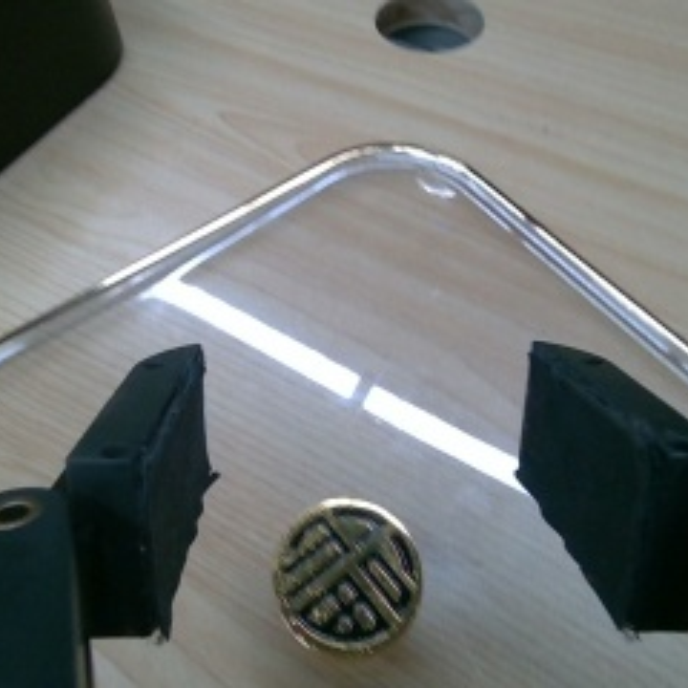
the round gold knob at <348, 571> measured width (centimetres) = 3
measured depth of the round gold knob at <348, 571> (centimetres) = 14
